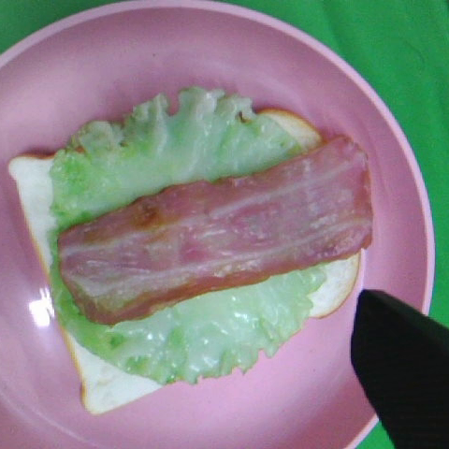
Along the gripper's axis, how far is the bread slice seen at (x=108, y=387) ahead of the jaws, in cm? Just the number.
Answer:
4.5
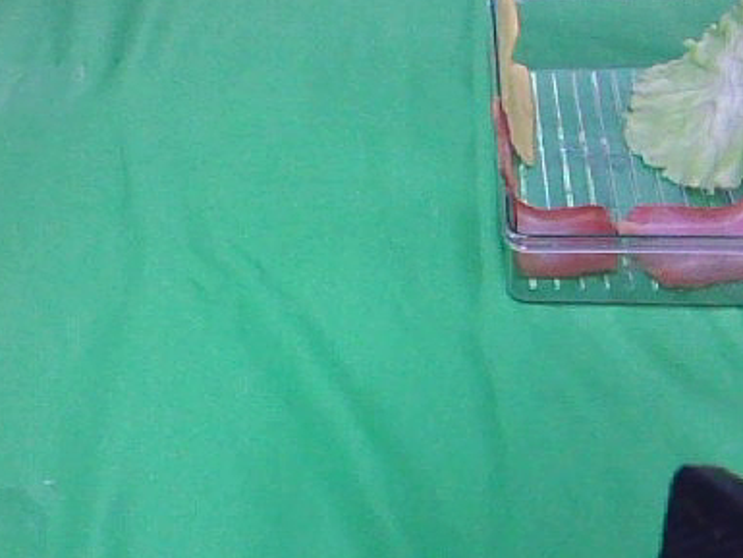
Along the gripper's axis, how far is the lettuce seen at (x=713, y=109) ahead of the jaws, in cm? Just the number.
Answer:
37.4
